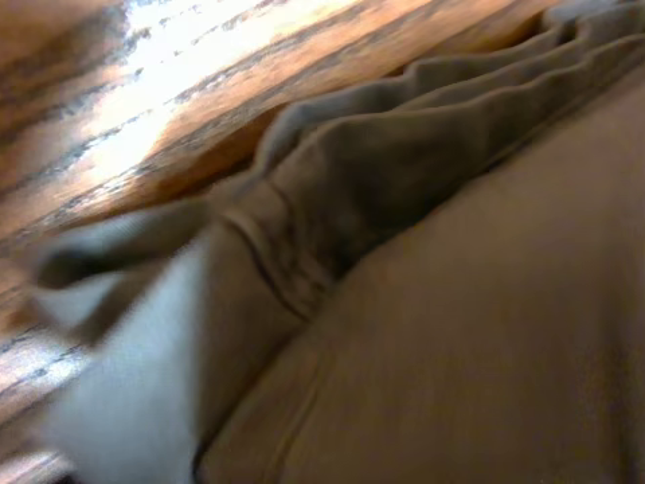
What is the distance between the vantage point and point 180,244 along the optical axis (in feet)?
0.252

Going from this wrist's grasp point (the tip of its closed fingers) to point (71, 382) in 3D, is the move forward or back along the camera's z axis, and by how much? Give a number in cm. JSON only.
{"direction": "back", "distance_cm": 2.0}

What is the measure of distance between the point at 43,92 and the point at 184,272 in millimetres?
34

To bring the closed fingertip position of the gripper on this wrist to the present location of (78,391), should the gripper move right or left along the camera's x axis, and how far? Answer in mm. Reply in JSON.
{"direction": "left", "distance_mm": 40}

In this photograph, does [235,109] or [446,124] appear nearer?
[235,109]

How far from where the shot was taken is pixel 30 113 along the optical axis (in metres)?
0.060

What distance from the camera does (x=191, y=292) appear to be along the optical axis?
77mm

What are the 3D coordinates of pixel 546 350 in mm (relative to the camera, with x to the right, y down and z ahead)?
(43, 21, 84)

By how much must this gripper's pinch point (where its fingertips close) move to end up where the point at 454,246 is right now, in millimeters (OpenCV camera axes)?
(31, -33, 1)

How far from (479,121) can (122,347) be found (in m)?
0.091

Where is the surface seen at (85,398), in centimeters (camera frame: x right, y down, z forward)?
(-4.1, 2.7, 7.4)

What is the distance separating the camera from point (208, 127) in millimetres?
74

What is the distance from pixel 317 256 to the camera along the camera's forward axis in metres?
0.092

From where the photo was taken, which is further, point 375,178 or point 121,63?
point 375,178

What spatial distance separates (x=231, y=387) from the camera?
8.3 cm

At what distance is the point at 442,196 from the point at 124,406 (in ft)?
0.269

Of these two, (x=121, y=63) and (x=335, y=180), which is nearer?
(x=121, y=63)

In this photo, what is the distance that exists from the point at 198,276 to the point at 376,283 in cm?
3.8

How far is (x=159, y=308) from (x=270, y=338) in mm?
22

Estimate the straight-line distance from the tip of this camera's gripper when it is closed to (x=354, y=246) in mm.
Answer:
34

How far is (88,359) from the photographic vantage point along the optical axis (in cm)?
7.6

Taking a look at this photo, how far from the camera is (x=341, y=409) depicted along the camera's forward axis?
8.0 centimetres

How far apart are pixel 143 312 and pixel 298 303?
0.030 m

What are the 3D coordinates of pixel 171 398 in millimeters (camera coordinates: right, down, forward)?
(-27, 28, 78)

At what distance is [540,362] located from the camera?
83mm
